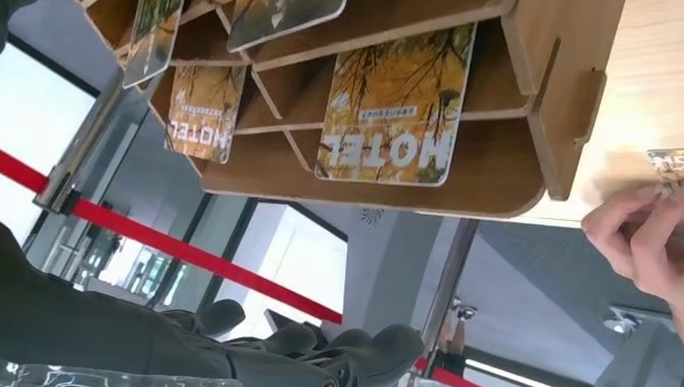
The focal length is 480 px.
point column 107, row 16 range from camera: 0.201 m.
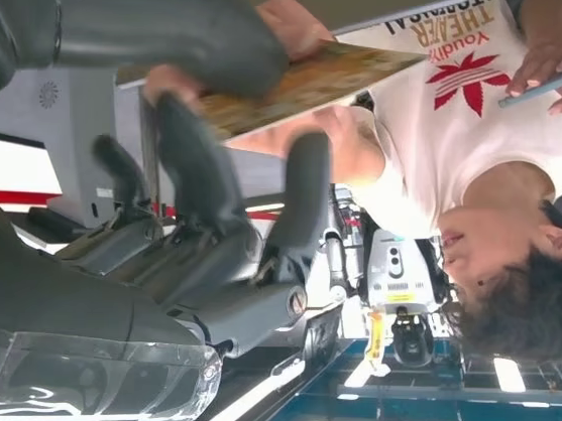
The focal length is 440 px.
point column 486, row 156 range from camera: 0.683 m.
